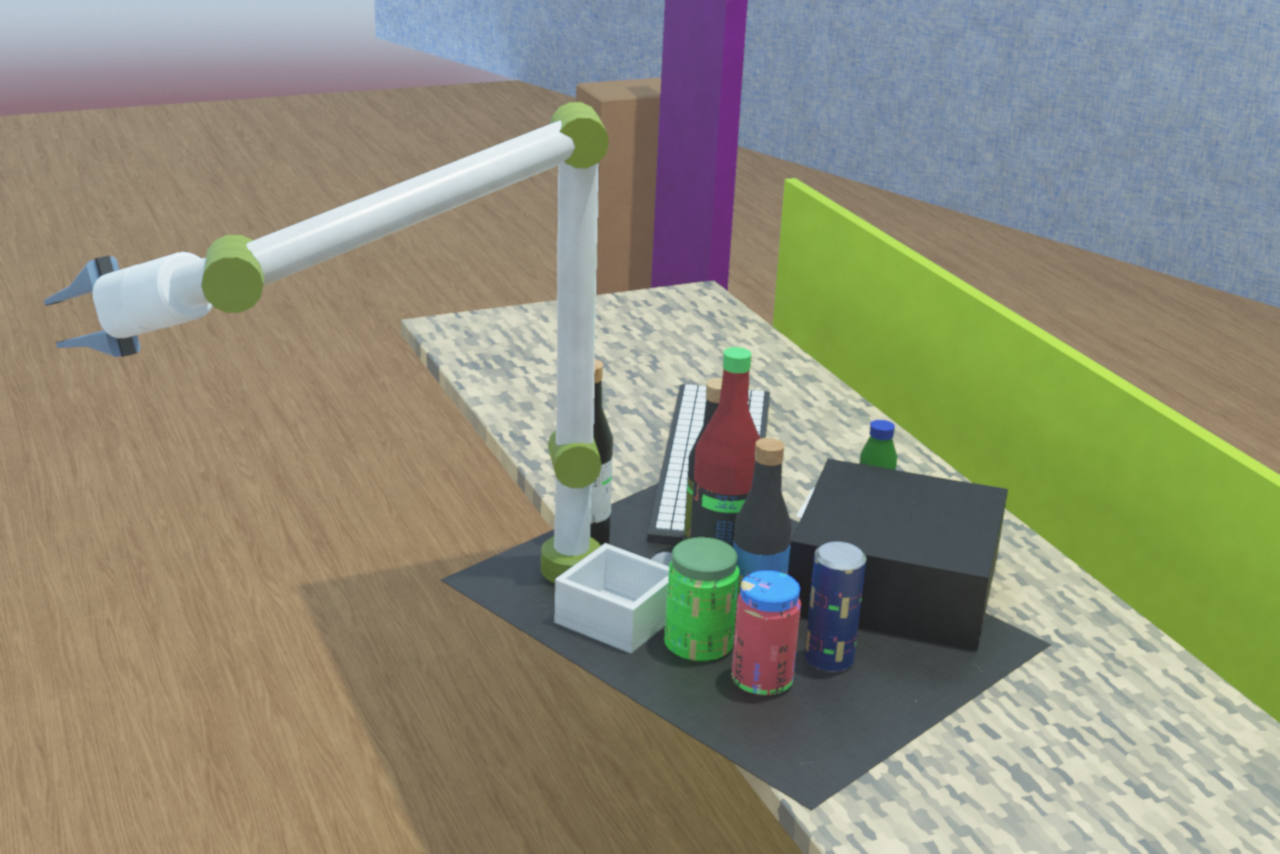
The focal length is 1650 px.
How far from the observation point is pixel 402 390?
12.540 feet

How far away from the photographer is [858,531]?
1.832 metres

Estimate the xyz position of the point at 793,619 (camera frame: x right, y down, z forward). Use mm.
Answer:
(155, 195, 1671)

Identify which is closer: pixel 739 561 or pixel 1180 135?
pixel 739 561

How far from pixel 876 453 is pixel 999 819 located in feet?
1.823

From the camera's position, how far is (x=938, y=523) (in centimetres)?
185.6

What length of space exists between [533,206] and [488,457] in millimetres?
1673

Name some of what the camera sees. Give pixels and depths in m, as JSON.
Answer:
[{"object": "can", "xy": [834, 606], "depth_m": 1.708}, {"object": "bin", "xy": [607, 611], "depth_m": 1.764}]

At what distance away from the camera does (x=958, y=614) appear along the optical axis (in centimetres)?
178.6

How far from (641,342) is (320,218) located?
3.485 ft

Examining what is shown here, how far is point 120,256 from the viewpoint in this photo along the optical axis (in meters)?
4.516

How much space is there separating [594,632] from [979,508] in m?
0.469

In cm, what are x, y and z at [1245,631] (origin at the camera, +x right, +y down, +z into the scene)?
(70.2, 23.7, 191.3)

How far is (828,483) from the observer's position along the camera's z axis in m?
1.932

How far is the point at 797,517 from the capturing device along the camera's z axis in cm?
205.3

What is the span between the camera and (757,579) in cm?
168.7

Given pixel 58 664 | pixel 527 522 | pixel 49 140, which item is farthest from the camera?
pixel 49 140

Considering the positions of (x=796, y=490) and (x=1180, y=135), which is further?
(x=1180, y=135)
